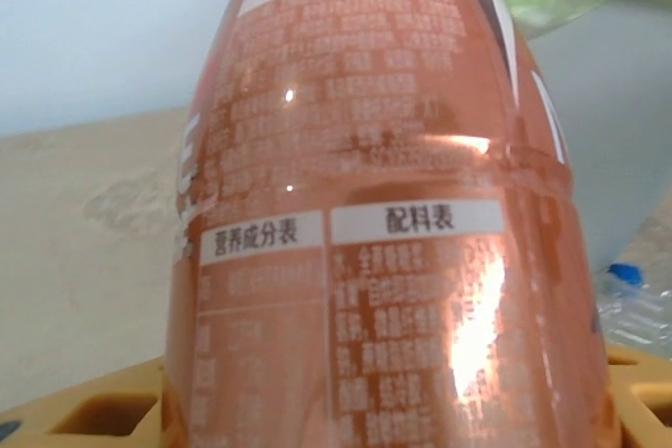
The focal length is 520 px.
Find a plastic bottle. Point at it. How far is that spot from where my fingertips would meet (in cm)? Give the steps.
Where the fingertips would meet: at (398, 359), depth: about 9.4 cm
Plastic bottle: at (382, 326), depth: about 4.5 cm
Ahead = object depth - fingertip depth = 4.5 - 9.4 = -4.9 cm
Right of the fingertips: about -0.2 cm
Down from the fingertips: about -2.1 cm
Total distance = sqrt(ahead^2 + right^2 + down^2) = sqrt((-4.9)^2 + (-0.2)^2 + (-2.1)^2) = 5.3 cm
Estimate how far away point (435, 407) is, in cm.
4.3
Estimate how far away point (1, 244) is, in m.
0.401
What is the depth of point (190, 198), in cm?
6.0
